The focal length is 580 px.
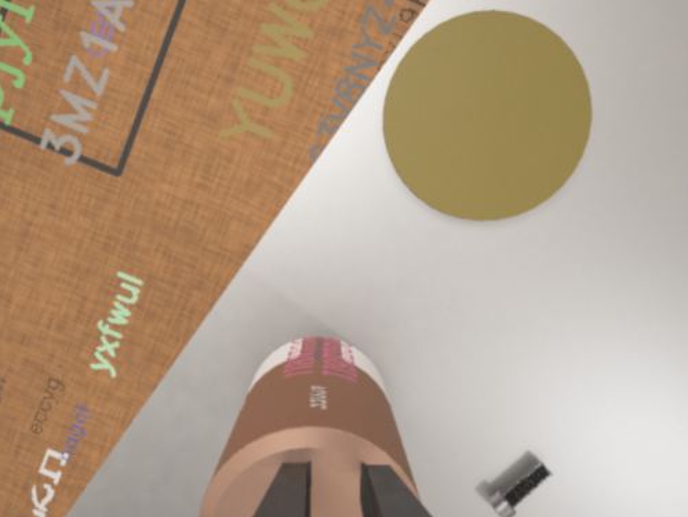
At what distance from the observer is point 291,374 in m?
0.22

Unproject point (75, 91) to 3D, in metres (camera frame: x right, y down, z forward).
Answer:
(-0.126, -0.078, 0.266)

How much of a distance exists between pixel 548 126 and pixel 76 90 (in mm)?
218

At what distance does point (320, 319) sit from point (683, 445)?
0.606ft

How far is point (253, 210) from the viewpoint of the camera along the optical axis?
0.896 ft

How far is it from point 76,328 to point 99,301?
0.72 inches

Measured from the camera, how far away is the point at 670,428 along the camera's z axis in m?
0.29

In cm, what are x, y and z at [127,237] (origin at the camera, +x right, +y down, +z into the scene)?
(-10.4, -1.0, 27.2)

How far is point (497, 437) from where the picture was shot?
0.939 feet

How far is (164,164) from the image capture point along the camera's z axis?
27.0cm

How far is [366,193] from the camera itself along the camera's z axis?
274 mm

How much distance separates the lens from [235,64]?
26.7 cm

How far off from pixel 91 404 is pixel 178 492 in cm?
6.2

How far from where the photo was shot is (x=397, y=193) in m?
0.27
